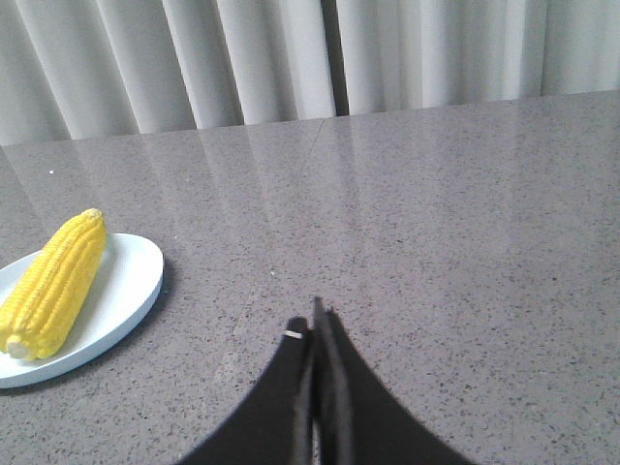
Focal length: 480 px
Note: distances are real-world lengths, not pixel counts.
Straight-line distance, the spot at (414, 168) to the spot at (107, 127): 58.8 cm.
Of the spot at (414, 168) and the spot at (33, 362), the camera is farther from the spot at (414, 168).
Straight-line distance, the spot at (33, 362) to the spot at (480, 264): 35.7 cm.
